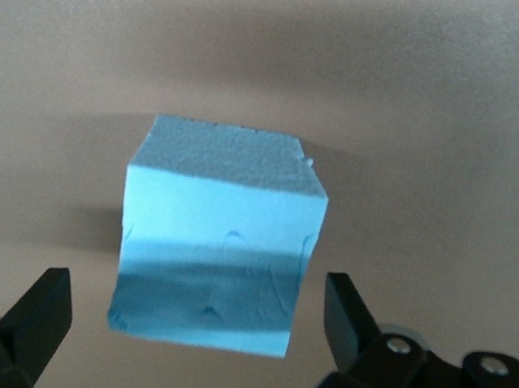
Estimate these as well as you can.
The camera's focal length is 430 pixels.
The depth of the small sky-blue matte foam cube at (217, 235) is 13.2 cm.
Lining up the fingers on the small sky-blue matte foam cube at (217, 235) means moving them 0.8 cm right and 3.4 cm up.
